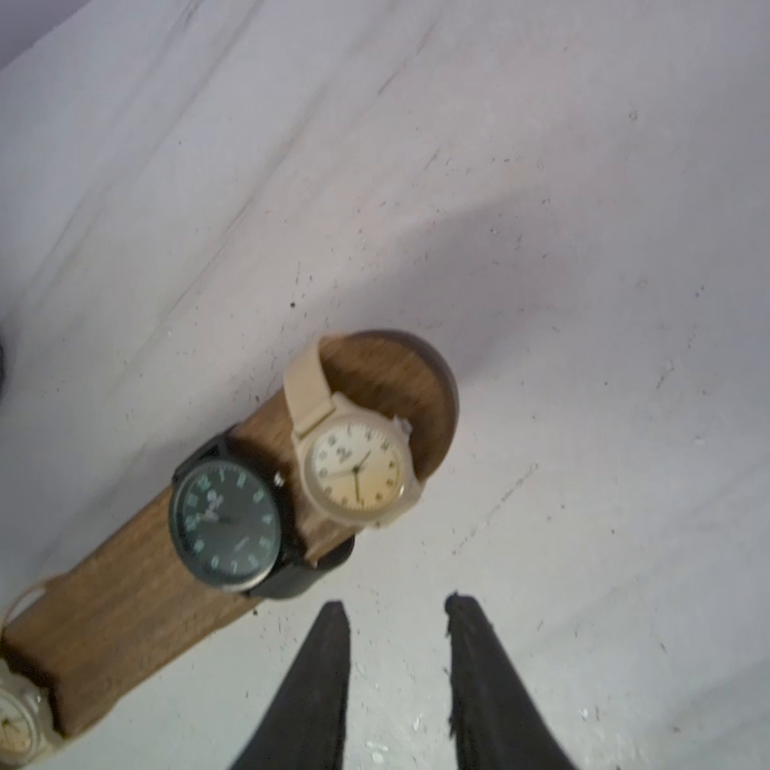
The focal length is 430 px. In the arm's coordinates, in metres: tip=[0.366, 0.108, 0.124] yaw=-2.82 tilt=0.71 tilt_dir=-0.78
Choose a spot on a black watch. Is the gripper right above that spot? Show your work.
Black watch: at (233, 520)
Spot straight below the gripper: (485, 533)
Offset right in the image: about -0.063 m
Offset up in the image: about 0.015 m
Image right, in the arm's axes = (cos(yaw), sin(yaw)) = (cos(-2.82), sin(-2.82)) = (-0.949, -0.316)
Image up, in the arm's axes = (-sin(yaw), cos(yaw)) = (0.316, -0.949)
Move = offset right * image right + offset up * image up = -0.063 * (-0.949, -0.316) + 0.015 * (0.316, -0.949) = (0.065, 0.006) m
Target = tip + move = (0.366, 0.108) + (0.065, 0.006) = (0.431, 0.114) m
Length of the move = sqrt(0.065^2 + 0.006^2) = 0.065 m
Lined up (within 0.02 m)? 0.065 >= 0.02, so no
